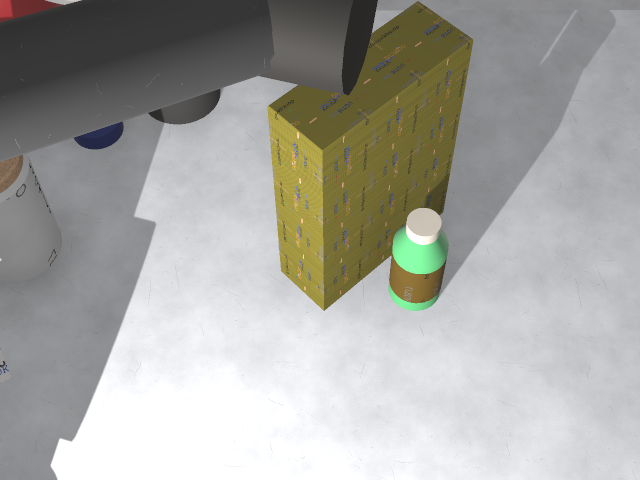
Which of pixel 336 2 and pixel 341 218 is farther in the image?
pixel 341 218

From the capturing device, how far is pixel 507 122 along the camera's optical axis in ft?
3.36

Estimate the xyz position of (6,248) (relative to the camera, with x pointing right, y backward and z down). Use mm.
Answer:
(-286, -865, 8)

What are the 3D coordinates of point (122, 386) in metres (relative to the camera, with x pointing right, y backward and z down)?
(-0.179, -0.859, 0.133)

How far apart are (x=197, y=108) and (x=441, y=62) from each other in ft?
1.16

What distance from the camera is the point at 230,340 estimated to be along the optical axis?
2.900 ft

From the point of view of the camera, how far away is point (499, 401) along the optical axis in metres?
0.85

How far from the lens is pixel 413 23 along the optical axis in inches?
30.18

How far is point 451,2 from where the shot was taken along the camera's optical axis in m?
2.12

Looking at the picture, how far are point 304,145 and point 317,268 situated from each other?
0.539 feet

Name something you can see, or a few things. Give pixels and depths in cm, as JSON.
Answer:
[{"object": "box", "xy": [367, 153], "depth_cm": 75.1}]

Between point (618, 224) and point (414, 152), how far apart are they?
264mm

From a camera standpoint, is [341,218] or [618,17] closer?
[341,218]

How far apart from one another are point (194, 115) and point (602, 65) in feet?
1.51

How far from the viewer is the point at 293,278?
0.91m

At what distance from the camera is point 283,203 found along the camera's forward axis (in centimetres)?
81.4

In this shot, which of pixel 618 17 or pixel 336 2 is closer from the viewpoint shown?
pixel 336 2

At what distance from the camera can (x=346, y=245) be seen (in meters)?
0.84
